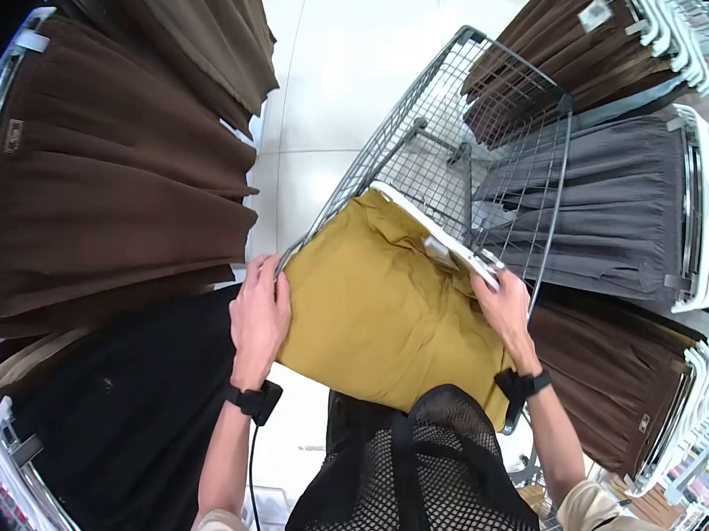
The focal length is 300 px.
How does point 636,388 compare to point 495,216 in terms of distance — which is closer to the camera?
point 636,388

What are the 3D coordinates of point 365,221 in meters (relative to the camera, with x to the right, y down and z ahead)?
(0.020, -0.086, 0.584)

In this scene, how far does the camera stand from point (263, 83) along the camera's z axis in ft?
2.653

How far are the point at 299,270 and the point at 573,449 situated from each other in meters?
0.488

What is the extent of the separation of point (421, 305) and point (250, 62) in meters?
0.767

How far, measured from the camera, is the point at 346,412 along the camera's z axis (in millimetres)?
517

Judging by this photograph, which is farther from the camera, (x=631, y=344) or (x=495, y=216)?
(x=495, y=216)

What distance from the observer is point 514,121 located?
794 millimetres

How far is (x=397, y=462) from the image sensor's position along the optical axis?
28.9cm

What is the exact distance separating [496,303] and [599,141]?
0.449m

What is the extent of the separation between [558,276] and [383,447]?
20.73 inches

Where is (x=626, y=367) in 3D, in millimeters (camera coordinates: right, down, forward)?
(557, 206, 402)

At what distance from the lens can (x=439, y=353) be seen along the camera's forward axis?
0.418 metres

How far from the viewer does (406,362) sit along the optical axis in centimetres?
40.4

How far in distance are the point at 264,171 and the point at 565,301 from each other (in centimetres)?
125.6

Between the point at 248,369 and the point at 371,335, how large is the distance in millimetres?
175

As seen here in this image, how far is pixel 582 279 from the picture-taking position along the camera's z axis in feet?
1.576

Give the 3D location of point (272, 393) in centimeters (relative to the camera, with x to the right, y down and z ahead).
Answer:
(-12.1, 17.8, 38.7)

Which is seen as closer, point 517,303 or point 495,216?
point 517,303

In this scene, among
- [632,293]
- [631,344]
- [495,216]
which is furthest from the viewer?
[495,216]

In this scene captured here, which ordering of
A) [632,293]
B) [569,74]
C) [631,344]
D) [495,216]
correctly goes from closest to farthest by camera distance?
[632,293] < [631,344] < [569,74] < [495,216]

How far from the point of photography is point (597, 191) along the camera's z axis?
1.511 feet

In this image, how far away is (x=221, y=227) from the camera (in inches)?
23.45
